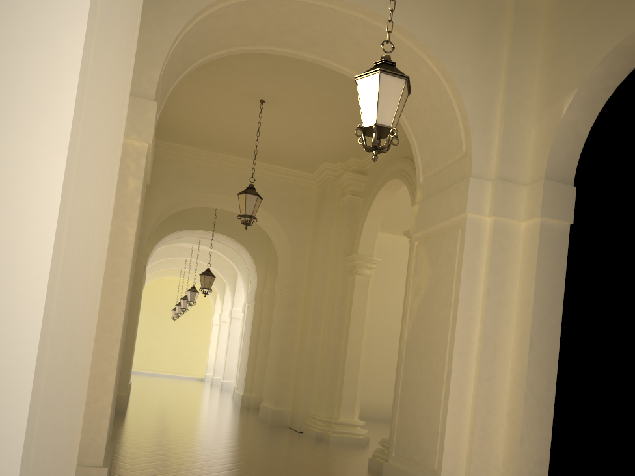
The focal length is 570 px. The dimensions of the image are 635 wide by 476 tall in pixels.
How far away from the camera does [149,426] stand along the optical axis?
11.2 meters

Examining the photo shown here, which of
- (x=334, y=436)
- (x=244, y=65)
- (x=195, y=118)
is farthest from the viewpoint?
(x=195, y=118)

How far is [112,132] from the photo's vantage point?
2.13 meters

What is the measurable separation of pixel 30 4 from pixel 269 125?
38.0 feet

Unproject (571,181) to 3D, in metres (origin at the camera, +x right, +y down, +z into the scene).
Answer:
(2.94, -0.64, 6.79)

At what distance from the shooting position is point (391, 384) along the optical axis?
65.1 feet

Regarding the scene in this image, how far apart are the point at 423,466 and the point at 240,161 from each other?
10.0 meters

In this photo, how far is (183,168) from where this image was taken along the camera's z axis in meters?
14.5

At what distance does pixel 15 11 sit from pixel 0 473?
944mm

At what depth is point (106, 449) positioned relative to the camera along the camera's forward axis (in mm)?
5501

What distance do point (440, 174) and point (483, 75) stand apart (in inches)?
49.2

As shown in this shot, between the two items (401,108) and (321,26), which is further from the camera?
(321,26)

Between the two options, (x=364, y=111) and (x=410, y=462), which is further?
(x=410, y=462)

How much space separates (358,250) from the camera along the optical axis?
13111mm

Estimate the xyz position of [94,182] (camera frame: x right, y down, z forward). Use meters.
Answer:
(-0.67, -0.16, 1.76)

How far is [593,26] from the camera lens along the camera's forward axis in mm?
6480

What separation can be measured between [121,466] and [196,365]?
33.2 m

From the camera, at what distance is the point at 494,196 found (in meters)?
6.76

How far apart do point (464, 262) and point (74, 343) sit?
548cm

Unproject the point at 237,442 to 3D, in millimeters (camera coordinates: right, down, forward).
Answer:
(-1521, 3869, 10394)

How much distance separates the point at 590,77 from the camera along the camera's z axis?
6.40 m

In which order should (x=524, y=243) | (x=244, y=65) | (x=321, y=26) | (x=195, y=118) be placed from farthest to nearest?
1. (x=195, y=118)
2. (x=244, y=65)
3. (x=321, y=26)
4. (x=524, y=243)

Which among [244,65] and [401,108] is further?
[244,65]
